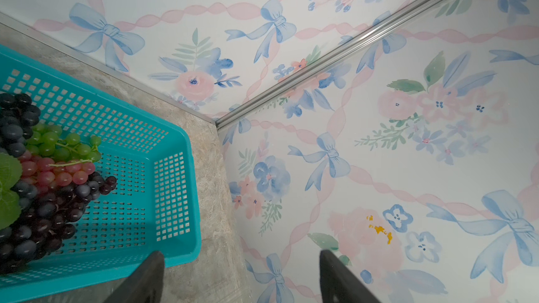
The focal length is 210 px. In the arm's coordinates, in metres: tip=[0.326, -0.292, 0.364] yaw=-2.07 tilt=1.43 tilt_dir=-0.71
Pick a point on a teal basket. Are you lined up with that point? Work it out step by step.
Teal basket: pixel (141, 219)
Where the gripper would land if it went straight down: below the picture
Gap right in the picture ≈ 0.134 m
Gap up in the picture ≈ 0.186 m
Picture right, in the arm's axes = (cos(yaw), sin(yaw)) = (cos(-2.07), sin(-2.07)) = (-0.479, -0.878)
Picture up, in the arm's axes = (-sin(yaw), cos(yaw)) = (0.878, -0.479)
Move = gap right × picture right + gap up × picture up = 0.134 × (-0.479, -0.878) + 0.186 × (0.878, -0.479) = (0.099, -0.207) m
Target = tip + move = (0.326, -0.292) + (0.099, -0.207) = (0.425, -0.499) m
Distance to move = √(0.099² + (-0.207)²) = 0.229 m
Lined up (within 0.02 m)? 0.229 ≥ 0.02, so no
